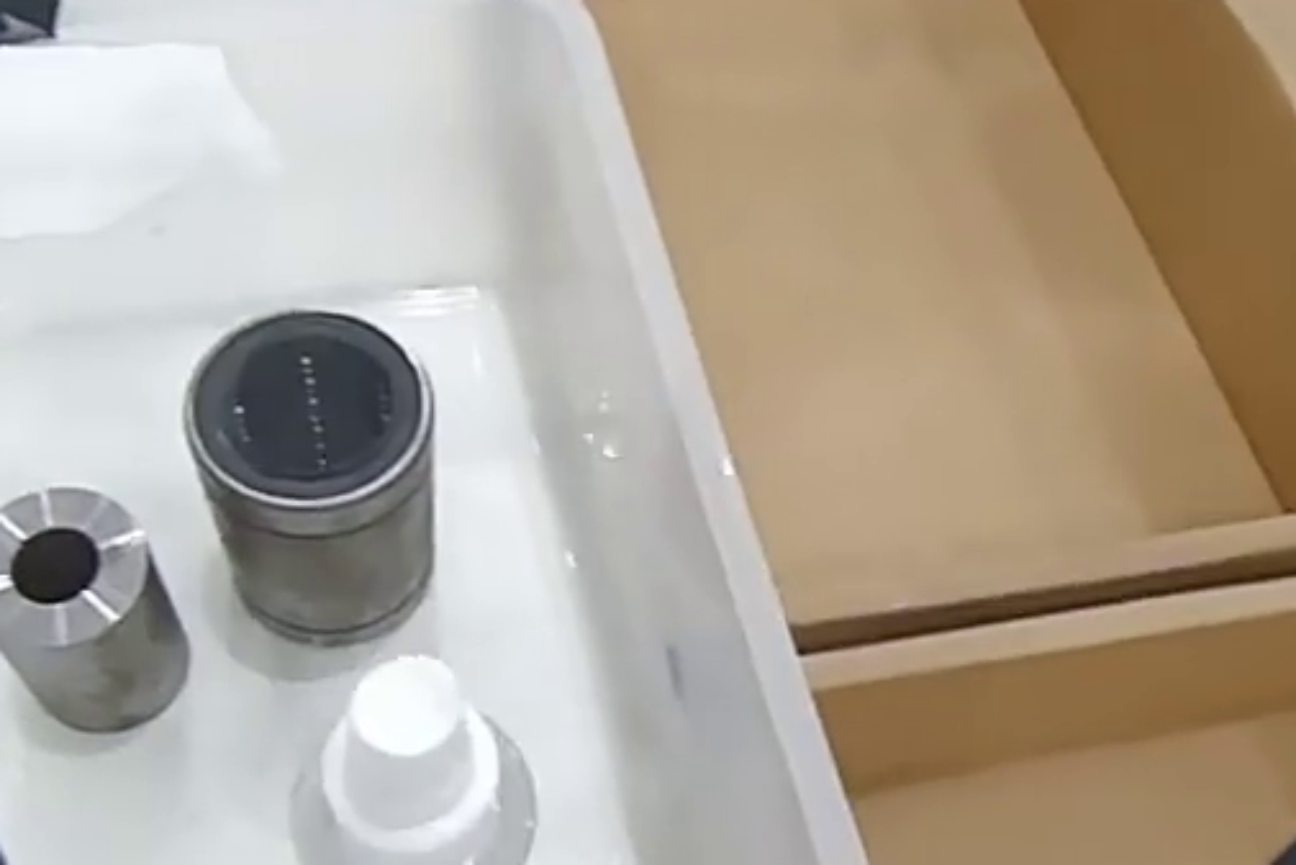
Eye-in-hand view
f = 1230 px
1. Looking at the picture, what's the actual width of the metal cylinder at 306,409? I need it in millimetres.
47mm or so.
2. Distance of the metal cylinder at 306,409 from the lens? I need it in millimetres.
266mm.
